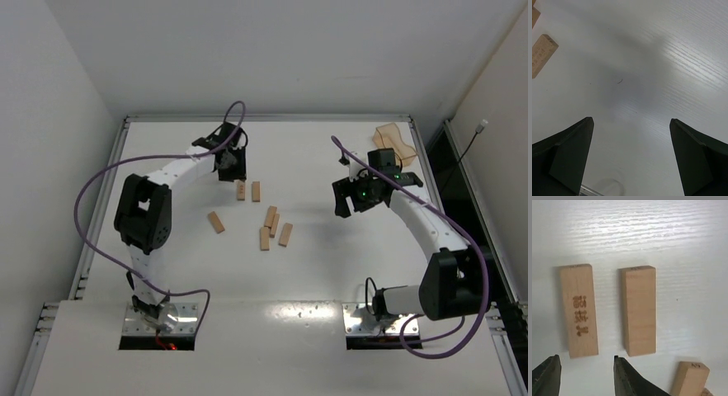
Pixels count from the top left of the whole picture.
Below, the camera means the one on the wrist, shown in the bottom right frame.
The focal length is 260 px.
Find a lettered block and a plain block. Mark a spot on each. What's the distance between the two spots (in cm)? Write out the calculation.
Lettered block: pixel (578, 310), depth ~ 20.3 cm
Plain block: pixel (638, 309), depth ~ 21.1 cm
Offset across the image ~ 4.8 cm
Depth offset = 21.1 - 20.3 = 0.8 cm
Distance = sqrt(offset across the image**2 + depth offset**2) = sqrt(4.8**2 + 0.8**2) = 4.9 cm
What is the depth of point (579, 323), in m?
0.207
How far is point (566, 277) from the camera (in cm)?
19.3
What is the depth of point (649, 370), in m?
0.251
